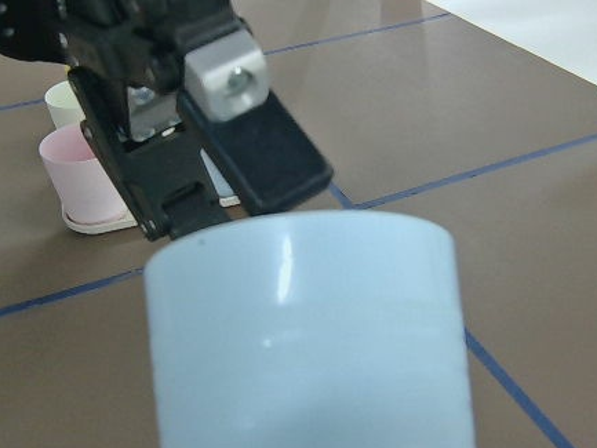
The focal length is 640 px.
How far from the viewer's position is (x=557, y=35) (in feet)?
3.98

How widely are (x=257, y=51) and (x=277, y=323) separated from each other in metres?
0.09

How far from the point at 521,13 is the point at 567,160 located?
749 millimetres

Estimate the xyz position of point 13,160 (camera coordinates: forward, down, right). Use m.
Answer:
(0.720, -0.073, -0.331)

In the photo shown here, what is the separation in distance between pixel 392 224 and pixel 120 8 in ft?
0.36

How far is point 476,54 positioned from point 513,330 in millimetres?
529

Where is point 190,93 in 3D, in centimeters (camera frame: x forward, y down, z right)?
(18.7, -3.9, -3.2)

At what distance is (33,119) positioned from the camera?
2.623ft

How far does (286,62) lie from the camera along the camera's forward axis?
91.4 cm

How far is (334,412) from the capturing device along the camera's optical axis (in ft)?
0.43

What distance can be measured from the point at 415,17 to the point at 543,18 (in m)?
0.40

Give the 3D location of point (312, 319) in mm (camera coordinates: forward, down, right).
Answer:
(134, 20, 3)

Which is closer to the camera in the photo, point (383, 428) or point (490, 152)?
point (383, 428)

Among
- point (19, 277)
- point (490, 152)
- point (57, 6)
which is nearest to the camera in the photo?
point (57, 6)

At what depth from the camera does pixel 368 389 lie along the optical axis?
134 mm

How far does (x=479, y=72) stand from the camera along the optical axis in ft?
2.84

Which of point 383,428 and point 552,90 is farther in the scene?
point 552,90

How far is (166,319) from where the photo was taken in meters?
0.15

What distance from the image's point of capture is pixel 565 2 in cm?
135.5

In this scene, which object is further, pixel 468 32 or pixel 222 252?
pixel 468 32

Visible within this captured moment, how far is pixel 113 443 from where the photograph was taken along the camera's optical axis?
1.408 ft

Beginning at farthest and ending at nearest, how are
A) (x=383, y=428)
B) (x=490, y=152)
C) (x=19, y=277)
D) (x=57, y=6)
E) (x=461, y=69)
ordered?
1. (x=461, y=69)
2. (x=490, y=152)
3. (x=19, y=277)
4. (x=57, y=6)
5. (x=383, y=428)

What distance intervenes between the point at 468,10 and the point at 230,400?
53.09 inches
